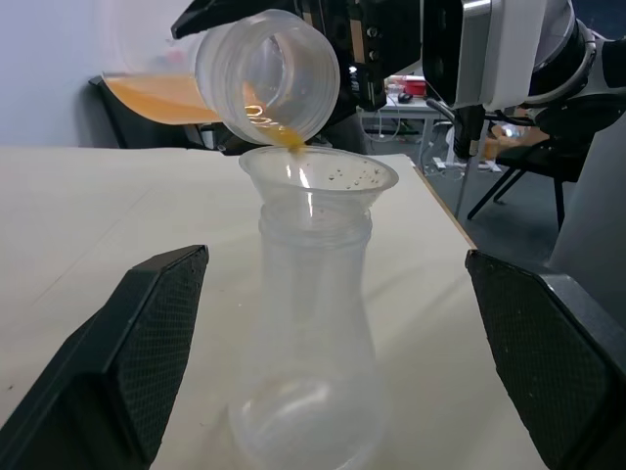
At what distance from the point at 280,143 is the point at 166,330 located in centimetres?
10.9

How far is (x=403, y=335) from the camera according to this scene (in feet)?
0.88

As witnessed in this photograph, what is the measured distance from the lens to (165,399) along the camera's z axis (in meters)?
0.07

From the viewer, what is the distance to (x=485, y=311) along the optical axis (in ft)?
0.30

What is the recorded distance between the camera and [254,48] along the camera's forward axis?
15.1 cm

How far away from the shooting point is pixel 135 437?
0.204ft

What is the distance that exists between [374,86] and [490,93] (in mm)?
50

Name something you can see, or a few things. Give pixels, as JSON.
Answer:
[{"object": "funnel", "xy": [319, 177]}, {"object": "bottle", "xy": [310, 333]}]

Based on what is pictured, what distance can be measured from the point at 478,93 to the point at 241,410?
0.630 ft

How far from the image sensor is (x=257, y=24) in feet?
0.48

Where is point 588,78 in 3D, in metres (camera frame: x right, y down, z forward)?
(0.191, -0.110, 0.264)

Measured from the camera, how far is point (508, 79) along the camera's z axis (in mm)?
133

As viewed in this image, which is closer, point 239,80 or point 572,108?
point 239,80

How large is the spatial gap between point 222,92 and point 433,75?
8.7 centimetres

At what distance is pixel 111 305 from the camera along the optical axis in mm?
66

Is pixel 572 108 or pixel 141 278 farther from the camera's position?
pixel 572 108

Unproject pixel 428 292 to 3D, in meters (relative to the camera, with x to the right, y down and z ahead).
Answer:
(0.097, 0.046, 0.322)

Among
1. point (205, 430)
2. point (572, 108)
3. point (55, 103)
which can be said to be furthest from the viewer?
point (55, 103)
